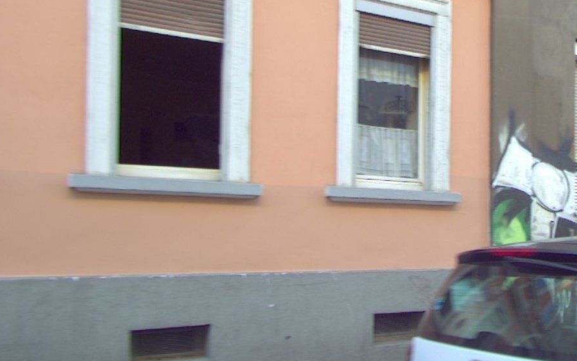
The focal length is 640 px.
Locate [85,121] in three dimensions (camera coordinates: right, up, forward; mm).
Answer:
(-1569, 437, 5491)

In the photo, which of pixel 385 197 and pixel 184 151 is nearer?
pixel 385 197

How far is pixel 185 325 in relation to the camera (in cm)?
578

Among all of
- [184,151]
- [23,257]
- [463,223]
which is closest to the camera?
[23,257]

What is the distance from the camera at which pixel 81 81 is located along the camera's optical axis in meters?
5.52

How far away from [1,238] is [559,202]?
5.82 m

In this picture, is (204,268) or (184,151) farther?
(184,151)

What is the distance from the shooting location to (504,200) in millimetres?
6887

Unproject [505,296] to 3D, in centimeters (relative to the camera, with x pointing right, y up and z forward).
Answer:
(99, -50, 276)

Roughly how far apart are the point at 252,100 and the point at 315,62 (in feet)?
2.47

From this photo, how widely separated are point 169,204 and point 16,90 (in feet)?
4.52

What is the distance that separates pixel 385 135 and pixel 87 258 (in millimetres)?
3121

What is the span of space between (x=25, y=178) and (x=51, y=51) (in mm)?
973

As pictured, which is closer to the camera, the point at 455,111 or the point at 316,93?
the point at 316,93

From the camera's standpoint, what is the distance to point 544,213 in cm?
717

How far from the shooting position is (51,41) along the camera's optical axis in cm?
544

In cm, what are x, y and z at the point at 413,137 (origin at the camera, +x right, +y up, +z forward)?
(138, 46, 694)

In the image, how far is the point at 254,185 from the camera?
231 inches

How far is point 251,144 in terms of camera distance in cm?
597

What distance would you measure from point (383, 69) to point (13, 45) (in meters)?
3.40

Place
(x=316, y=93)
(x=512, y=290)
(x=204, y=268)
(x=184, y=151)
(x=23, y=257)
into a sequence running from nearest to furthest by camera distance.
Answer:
(x=512, y=290)
(x=23, y=257)
(x=204, y=268)
(x=316, y=93)
(x=184, y=151)

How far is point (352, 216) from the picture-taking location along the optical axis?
6.30 m

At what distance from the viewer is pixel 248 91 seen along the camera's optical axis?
6.00 meters
